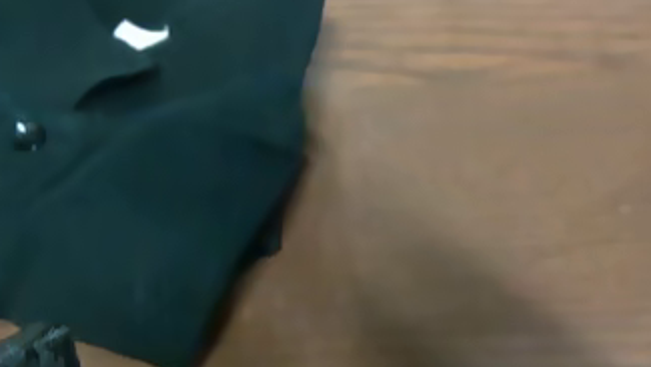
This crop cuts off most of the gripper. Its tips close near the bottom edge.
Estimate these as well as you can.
* **the black T-shirt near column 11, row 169 distance from fingertips:** 18.4 cm
* **the tag from gripper fingertips:** 24.9 cm
